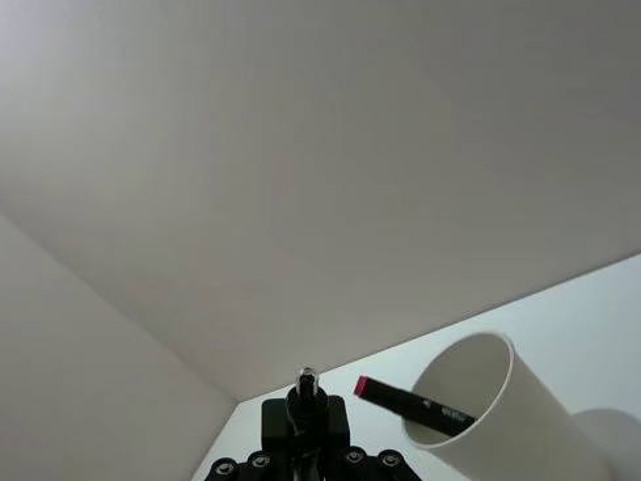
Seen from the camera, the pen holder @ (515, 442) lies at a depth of 291 mm.
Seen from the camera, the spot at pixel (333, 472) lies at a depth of 148 mm.
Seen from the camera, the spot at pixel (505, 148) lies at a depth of 469 mm.
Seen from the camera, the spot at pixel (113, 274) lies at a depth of 959 mm.
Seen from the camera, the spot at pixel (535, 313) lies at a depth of 522 mm.
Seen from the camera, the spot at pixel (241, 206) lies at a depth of 666 mm.
